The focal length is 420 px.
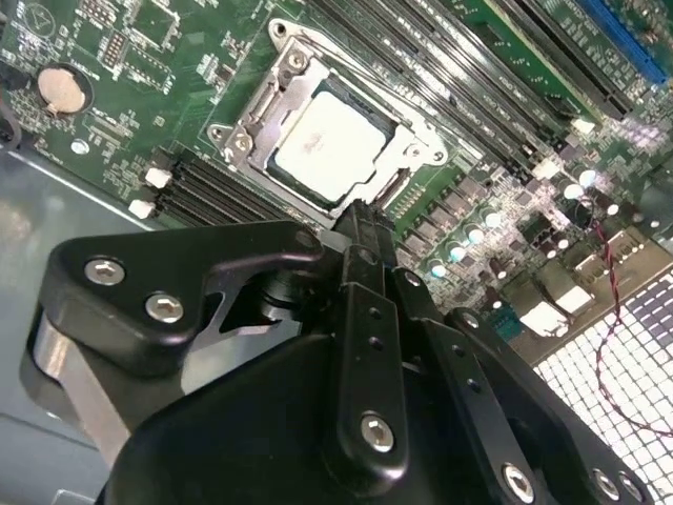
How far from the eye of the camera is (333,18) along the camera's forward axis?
17.4cm

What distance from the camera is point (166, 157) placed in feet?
0.63

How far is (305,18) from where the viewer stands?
0.576ft

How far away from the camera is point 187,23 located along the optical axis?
177mm

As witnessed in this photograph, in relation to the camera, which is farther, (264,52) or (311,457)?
(264,52)

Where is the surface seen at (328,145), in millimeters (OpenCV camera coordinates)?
(-3, -50, 197)

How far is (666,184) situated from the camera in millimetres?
208

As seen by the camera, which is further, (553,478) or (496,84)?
(496,84)

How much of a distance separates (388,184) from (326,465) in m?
0.17

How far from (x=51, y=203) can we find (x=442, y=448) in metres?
0.20

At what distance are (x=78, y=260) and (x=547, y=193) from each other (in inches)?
8.58

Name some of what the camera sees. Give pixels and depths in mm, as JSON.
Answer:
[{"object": "cpu cover", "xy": [276, 93], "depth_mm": 186}, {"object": "coin battery", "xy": [60, 91], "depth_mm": 186}]

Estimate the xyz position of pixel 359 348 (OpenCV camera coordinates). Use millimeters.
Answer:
(5, 18, 78)

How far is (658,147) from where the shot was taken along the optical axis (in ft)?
0.68

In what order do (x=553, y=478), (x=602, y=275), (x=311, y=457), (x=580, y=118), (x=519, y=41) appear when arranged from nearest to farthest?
(x=311, y=457), (x=553, y=478), (x=519, y=41), (x=580, y=118), (x=602, y=275)

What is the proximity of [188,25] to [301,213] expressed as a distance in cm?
10.1

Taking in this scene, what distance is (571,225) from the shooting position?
229mm

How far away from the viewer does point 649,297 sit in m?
0.20
